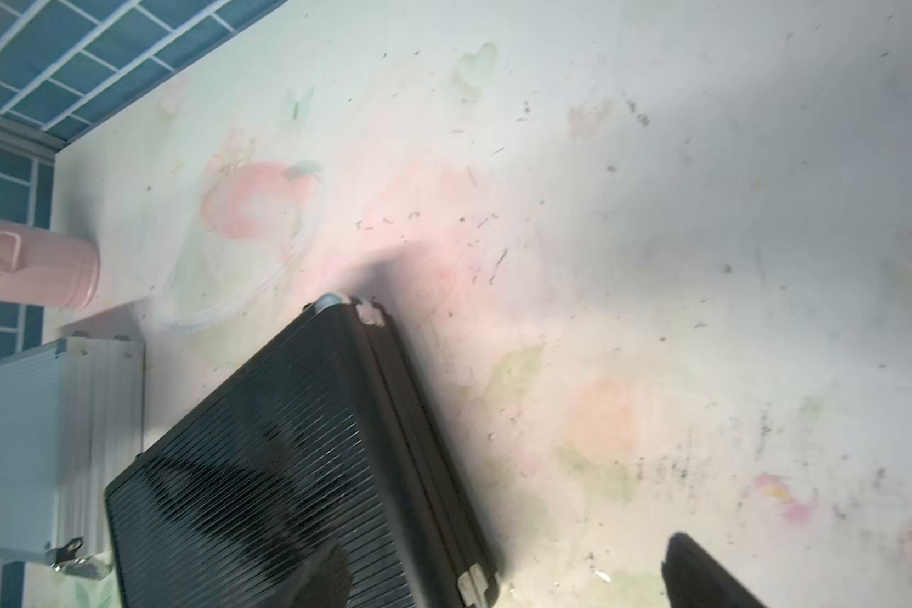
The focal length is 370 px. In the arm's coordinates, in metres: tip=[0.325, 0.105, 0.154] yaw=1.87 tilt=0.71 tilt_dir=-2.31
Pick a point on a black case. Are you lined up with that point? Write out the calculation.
Black case: pixel (307, 456)
Where the gripper would land if it went straight down: (588, 455)
Error right in the image ~ -0.160 m
Error up in the image ~ -0.004 m
Image right, in the arm's axes = (cos(yaw), sin(yaw)) = (cos(1.87), sin(1.87)) = (-0.295, 0.956)
Image up, in the arm's axes = (-sin(yaw), cos(yaw)) = (-0.956, -0.295)
Move = error right * image right + error up * image up = -0.160 * (-0.295, 0.956) + (-0.004) * (-0.956, -0.295) = (0.051, -0.152) m
New position = tip + move = (0.325, 0.105) + (0.051, -0.152) = (0.376, -0.047) m
Length of the move = sqrt(0.051**2 + (-0.152)**2) = 0.160 m
Lined up (within 0.02 m)? 0.160 >= 0.02, so no
